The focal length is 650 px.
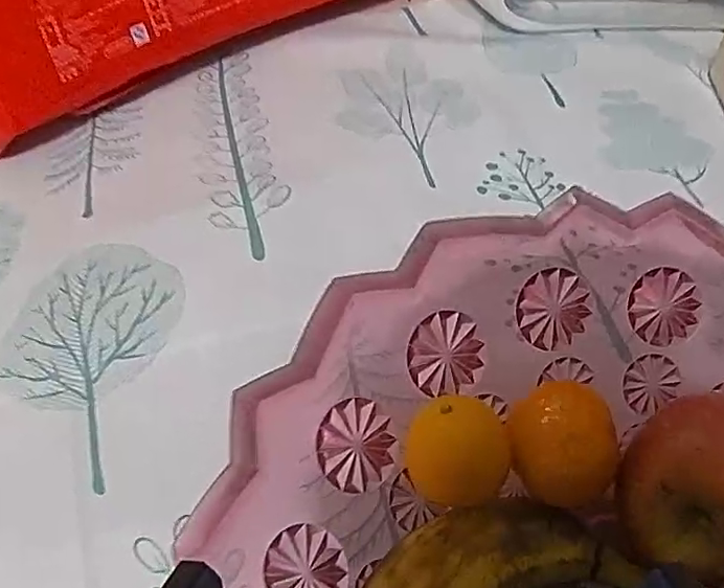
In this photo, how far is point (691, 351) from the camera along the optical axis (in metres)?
0.22

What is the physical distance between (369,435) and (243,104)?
0.24 metres

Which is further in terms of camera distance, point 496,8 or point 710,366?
point 496,8

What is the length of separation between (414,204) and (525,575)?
189 millimetres

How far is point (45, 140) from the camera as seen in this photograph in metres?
0.37

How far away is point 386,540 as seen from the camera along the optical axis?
7.58 inches

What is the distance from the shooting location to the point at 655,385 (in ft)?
0.72

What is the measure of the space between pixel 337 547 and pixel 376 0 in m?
0.38

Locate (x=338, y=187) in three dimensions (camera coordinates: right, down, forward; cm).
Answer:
(-1.2, -5.3, 32.0)

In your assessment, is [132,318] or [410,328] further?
[132,318]

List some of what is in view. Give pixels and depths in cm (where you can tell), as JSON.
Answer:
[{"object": "pink scalloped tray", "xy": [387, 266]}, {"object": "red apple", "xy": [711, 480], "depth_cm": 16.4}]

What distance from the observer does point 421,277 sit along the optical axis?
20.6 centimetres

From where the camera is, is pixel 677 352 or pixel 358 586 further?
pixel 677 352

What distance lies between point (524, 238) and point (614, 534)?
10.6 cm

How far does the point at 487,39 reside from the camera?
39.3 cm

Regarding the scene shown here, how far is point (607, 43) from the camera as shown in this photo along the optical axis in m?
0.39

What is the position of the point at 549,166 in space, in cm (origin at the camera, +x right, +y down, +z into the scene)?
(9.6, -6.8, 32.2)

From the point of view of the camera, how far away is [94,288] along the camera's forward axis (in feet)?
0.97
